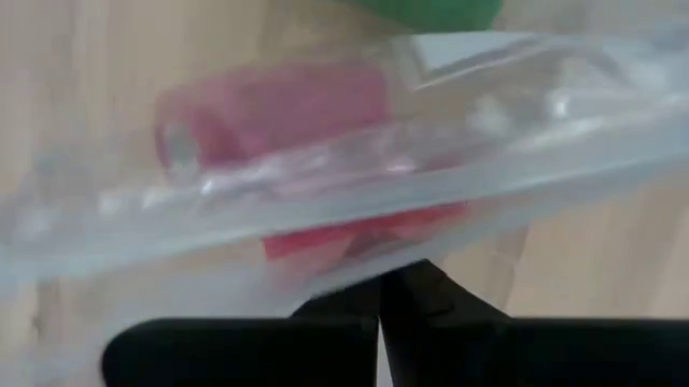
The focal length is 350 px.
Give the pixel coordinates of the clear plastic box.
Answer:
(517, 151)

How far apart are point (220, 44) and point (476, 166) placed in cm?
16.1

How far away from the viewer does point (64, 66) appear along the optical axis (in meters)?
0.201

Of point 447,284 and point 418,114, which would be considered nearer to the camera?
point 447,284

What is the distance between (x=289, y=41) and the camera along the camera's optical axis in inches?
7.56

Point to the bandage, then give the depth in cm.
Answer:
(273, 118), 19.6 cm

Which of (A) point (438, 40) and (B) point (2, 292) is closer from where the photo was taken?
(A) point (438, 40)

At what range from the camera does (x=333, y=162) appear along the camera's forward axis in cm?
19.8

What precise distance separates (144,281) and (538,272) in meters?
0.239

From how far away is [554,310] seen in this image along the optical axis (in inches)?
8.08

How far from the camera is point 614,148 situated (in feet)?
0.647

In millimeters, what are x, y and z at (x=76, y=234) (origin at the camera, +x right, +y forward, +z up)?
(-164, 212, -27)

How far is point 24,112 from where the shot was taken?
0.206 metres

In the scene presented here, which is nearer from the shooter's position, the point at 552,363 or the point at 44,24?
the point at 552,363

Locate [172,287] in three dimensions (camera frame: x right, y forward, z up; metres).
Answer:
(-0.106, 0.214, -0.060)

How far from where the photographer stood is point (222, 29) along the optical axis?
7.62 inches

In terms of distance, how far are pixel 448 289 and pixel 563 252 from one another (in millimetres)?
173

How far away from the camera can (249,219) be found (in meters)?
0.200
